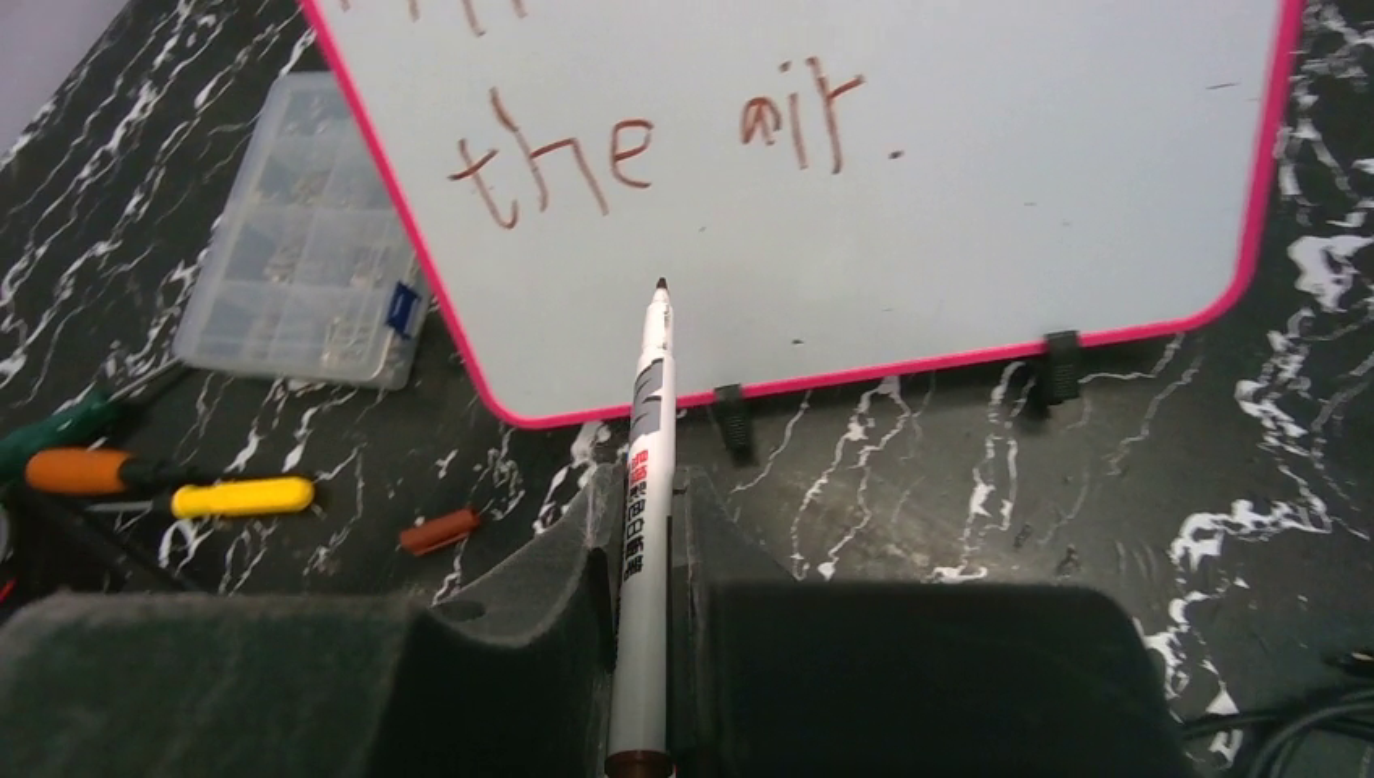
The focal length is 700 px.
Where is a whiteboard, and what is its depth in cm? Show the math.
Position in the image: (917, 182)
Edges: (402, 213), (1261, 213)
Size in the image = 1261 - 402 = 859 px
True size: about 35.1 cm
Distance from the camera = focal length * true size / size in the image = 700 * 35.1 / 859 = 28.6 cm
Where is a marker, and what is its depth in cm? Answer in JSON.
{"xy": [637, 746], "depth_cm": 9.5}
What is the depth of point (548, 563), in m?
0.089
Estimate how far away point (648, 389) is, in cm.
16.3
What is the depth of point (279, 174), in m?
0.428
